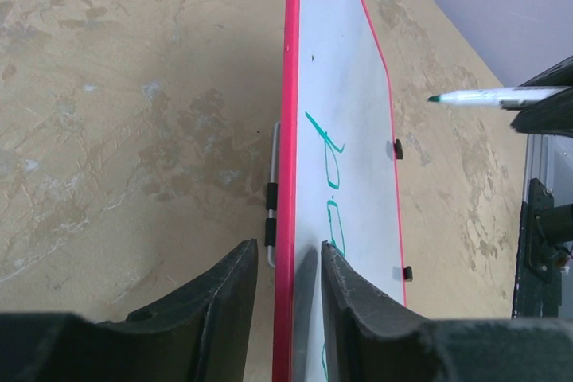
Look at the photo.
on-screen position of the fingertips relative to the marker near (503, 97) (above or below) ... below
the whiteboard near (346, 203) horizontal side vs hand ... right
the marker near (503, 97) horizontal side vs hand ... right
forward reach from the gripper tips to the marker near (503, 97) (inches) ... 3
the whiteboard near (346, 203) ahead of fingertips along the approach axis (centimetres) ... 6
